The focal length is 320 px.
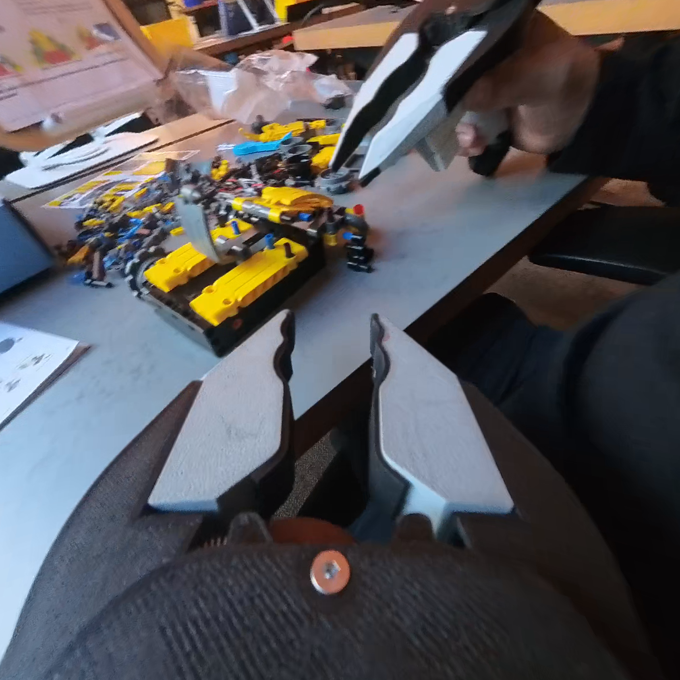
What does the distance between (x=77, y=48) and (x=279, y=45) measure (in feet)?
6.275

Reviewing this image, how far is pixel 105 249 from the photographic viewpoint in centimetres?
30.3

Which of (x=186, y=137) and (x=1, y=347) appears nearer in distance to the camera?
(x=1, y=347)

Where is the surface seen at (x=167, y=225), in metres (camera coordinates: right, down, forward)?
(-0.169, -0.111, 0.314)

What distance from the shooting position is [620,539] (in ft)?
0.376

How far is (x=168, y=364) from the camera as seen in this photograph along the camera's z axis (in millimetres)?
194

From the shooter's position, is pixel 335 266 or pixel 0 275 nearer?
pixel 335 266

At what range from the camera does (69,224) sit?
14.56 inches

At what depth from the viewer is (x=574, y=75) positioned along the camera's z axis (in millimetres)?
221

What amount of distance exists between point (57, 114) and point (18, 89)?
0.149 feet

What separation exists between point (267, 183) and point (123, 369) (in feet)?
0.855

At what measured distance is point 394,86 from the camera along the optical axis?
0.760ft

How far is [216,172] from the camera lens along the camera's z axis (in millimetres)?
401

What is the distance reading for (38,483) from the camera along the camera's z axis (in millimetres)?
151

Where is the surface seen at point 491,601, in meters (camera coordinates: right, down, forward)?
(0.022, 0.038, 0.046)

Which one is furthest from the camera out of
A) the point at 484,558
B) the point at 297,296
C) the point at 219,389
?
the point at 297,296

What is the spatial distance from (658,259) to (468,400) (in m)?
0.272

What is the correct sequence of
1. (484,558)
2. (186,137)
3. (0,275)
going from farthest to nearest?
(186,137), (0,275), (484,558)

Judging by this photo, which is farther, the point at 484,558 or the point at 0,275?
the point at 0,275

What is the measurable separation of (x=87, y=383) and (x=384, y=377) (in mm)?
191

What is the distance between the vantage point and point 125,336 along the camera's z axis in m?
0.218

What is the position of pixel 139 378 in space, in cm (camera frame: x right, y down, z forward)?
(-11.9, 2.3, 18.9)

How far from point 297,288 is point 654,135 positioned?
0.912 ft
